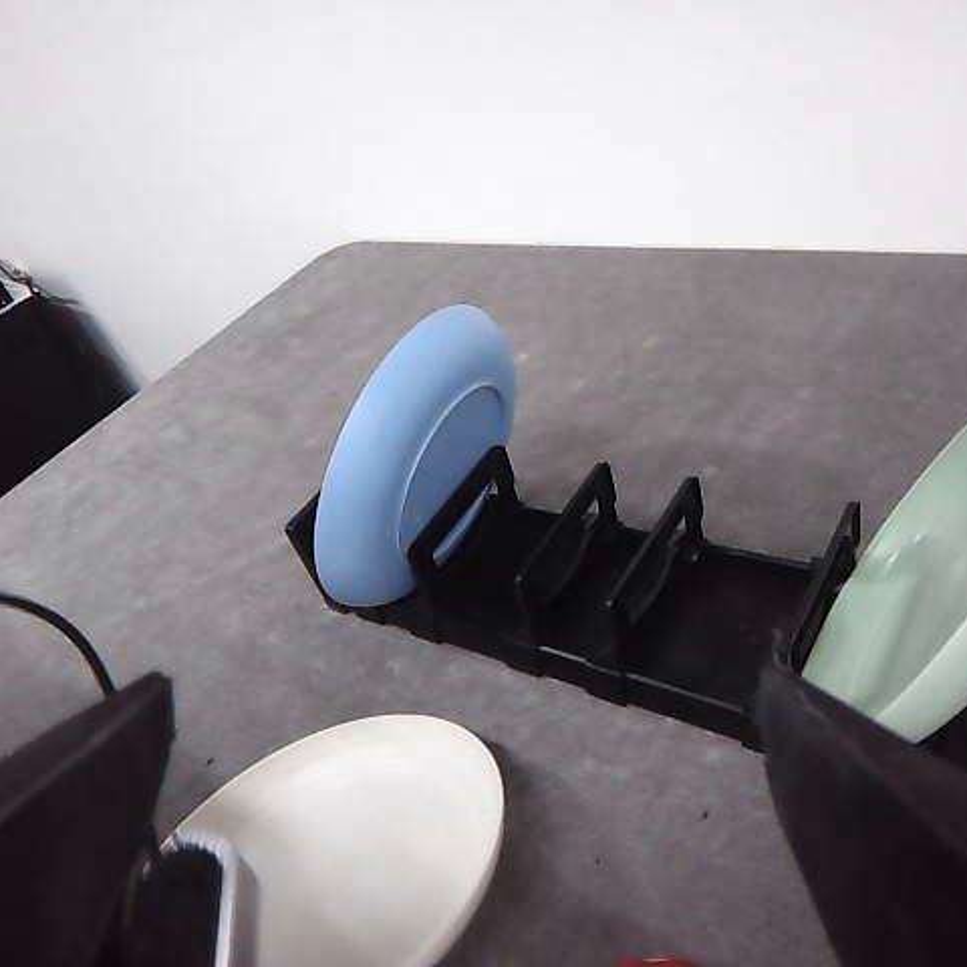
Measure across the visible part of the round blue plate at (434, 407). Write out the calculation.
True size: about 18.0 cm
Edge pixels: (324, 588), (492, 325)
Apparent size = sqrt((492 - 324)^2 + (588 - 325)^2) = 312 px
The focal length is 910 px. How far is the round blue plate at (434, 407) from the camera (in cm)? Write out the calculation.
Depth = focal length * true size / apparent size = 910 * 18.0 / 312 = 52.5 cm
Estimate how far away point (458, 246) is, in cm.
103.1
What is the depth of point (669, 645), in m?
0.512
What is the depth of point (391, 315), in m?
0.951
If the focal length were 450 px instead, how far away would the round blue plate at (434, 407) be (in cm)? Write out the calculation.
Depth = focal length * true size / apparent size = 450 * 18.0 / 312 = 26.0 cm
